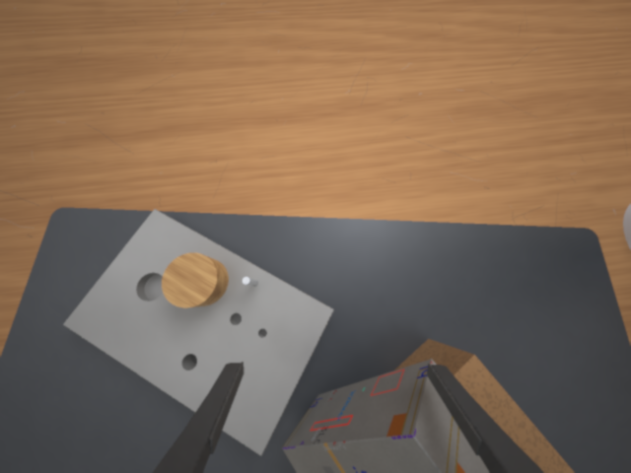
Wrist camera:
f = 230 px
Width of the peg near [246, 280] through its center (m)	0.005
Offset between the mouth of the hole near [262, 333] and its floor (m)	0.007
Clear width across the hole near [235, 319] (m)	0.008
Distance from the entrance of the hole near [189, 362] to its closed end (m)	0.014
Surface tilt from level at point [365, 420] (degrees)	90
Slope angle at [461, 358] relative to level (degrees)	90
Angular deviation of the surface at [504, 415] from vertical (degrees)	90
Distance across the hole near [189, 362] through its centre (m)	0.010
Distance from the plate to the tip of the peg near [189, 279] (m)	0.022
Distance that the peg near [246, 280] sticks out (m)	0.025
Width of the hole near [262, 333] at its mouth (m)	0.006
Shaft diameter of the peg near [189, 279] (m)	0.035
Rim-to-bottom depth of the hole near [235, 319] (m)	0.009
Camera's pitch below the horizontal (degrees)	75
